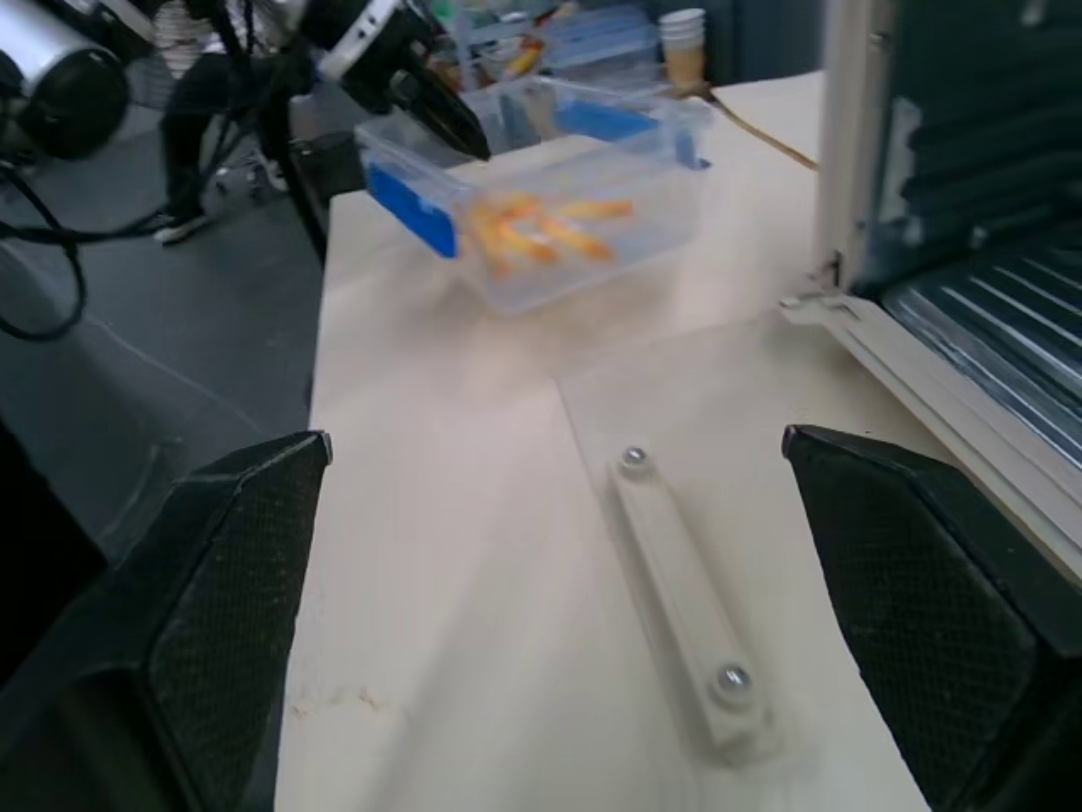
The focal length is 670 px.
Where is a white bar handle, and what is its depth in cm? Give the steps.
Location: (677, 618)
Opposite edges: (638, 449), (751, 755)
Apparent span = sqrt((751 - 638)**2 + (755 - 449)**2) = 326 px
Real span ~ 12.3 cm
Depth = focal length * real span / apparent span = 670 * 12.3 / 326 = 25.3 cm
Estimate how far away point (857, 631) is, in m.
0.082
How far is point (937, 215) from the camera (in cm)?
30.9
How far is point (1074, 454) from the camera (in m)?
0.228
